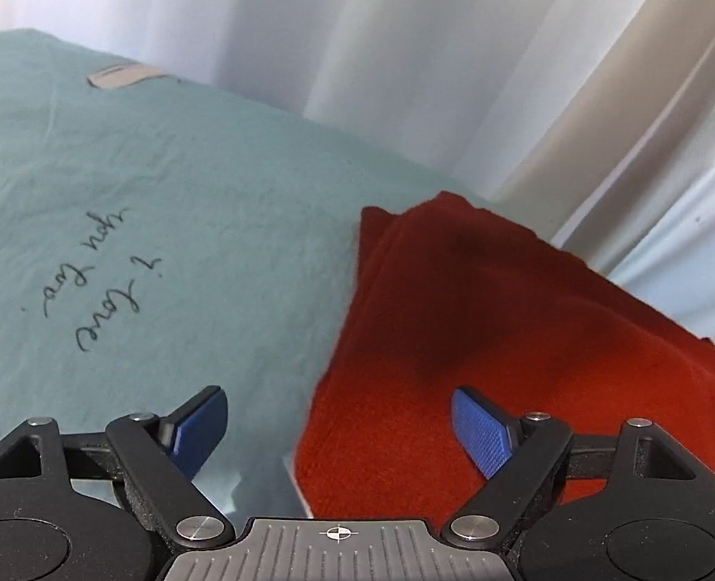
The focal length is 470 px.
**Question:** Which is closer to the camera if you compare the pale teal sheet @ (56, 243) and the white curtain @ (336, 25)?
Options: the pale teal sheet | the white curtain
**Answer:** the pale teal sheet

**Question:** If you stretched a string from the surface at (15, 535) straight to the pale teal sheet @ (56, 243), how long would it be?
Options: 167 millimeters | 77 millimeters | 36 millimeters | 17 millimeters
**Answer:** 167 millimeters

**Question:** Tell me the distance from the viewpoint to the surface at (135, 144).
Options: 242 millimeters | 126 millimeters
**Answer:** 242 millimeters

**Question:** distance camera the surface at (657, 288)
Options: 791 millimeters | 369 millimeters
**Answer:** 369 millimeters

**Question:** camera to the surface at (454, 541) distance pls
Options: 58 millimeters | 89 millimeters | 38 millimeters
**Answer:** 58 millimeters

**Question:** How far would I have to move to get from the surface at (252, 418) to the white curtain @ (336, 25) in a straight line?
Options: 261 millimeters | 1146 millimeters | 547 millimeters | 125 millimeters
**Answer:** 261 millimeters

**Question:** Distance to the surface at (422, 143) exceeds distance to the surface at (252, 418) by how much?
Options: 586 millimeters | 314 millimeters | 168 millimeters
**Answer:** 168 millimeters

